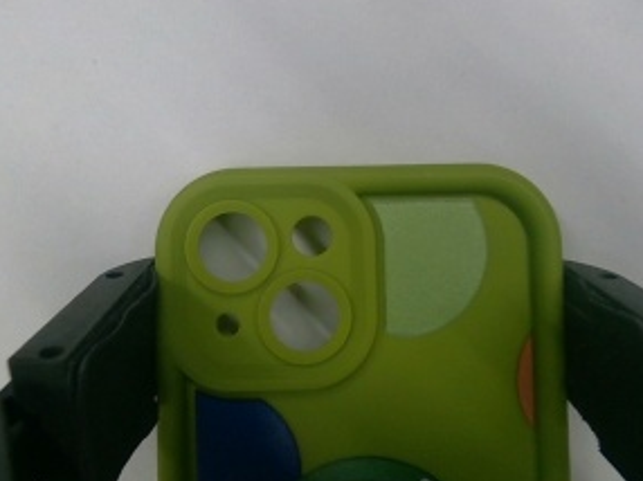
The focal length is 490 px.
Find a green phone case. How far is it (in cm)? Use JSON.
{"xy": [360, 401], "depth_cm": 8.2}
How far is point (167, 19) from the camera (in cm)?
10.8
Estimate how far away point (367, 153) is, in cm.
10.8
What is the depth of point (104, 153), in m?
0.107
